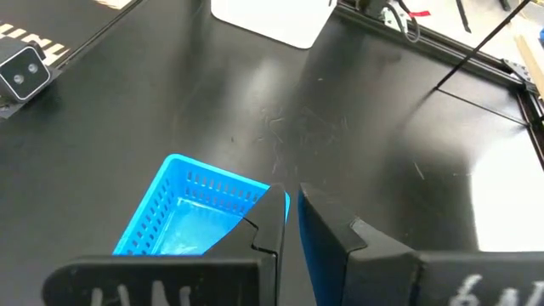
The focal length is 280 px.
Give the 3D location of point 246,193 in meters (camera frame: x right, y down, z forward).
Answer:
(-0.022, 0.037, 0.257)

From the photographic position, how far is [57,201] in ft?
0.822

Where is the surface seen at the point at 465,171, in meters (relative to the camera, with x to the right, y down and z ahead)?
(0.292, 0.027, 0.412)

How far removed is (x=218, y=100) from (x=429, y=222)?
30.8 centimetres

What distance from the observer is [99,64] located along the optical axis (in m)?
0.348

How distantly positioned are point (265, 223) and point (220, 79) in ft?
1.126

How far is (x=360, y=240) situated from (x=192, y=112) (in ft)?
1.017

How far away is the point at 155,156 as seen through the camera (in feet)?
0.980

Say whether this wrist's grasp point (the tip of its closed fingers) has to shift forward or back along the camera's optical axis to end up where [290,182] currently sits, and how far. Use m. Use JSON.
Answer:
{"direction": "forward", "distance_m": 0.215}

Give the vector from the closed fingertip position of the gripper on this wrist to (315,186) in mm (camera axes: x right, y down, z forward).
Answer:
(43, 21, 221)

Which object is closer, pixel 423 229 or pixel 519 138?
pixel 423 229

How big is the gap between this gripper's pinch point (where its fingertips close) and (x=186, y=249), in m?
0.183

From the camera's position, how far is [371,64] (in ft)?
1.658

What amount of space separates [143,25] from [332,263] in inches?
17.76

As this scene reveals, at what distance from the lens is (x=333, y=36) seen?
1.716 feet

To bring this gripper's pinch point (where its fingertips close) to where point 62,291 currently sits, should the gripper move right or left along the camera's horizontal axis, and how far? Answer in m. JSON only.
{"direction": "left", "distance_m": 0.037}

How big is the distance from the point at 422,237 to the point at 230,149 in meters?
0.252

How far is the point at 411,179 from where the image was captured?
1.229ft

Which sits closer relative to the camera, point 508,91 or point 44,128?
point 44,128

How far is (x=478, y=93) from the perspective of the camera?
54.8 centimetres

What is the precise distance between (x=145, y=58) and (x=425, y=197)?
16.39 inches

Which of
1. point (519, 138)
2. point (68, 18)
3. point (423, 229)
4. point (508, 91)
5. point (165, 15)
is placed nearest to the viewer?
point (423, 229)

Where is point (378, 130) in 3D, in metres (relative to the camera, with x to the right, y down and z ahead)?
(0.160, -0.033, 0.411)

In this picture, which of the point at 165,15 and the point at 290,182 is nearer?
the point at 290,182

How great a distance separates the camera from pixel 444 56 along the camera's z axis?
0.589 meters

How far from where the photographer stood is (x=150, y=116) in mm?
325

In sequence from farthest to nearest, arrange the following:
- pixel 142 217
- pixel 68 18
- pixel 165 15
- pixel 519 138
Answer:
1. pixel 519 138
2. pixel 165 15
3. pixel 68 18
4. pixel 142 217
